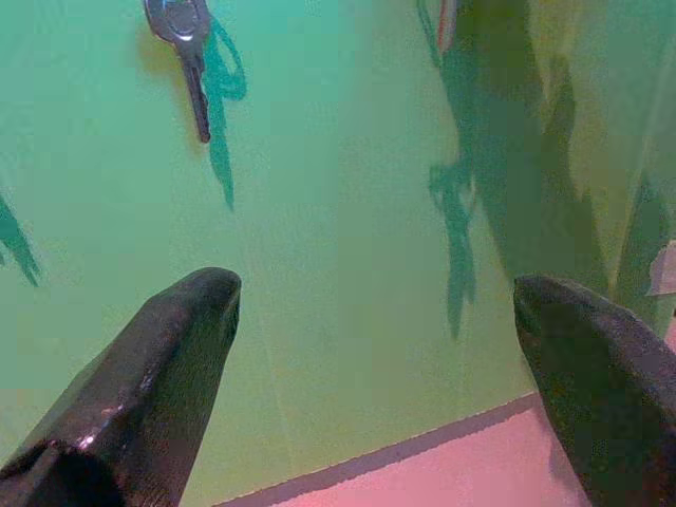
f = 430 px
> How far away from the viewer does the spot at (582, 350) sit? Use a full sentence.
In camera coordinates, the spot at (582, 350) has a depth of 7.5 cm.
> Please tell me whether the spot at (562, 357) or the spot at (3, 154) is farther from the camera. Use a full sentence.
Of the spot at (562, 357) and the spot at (3, 154), the camera is farther from the spot at (3, 154).
> Straight-line distance, the spot at (464, 62) to the spot at (562, 357)? Use a full sentence.
Between the spot at (464, 62) and the spot at (562, 357), the distance is 16.4 cm.
> Camera-to-spot at (41, 70) range? Use a full sentence.
The camera is separated from the spot at (41, 70) by 15.3 cm.
> Judge whether the spot at (464, 62) lies more than 8 cm away from the camera.
Yes.
> distance camera the spot at (341, 250)
Use a full sentence.
Measured from the camera, the spot at (341, 250) is 22.4 cm away.
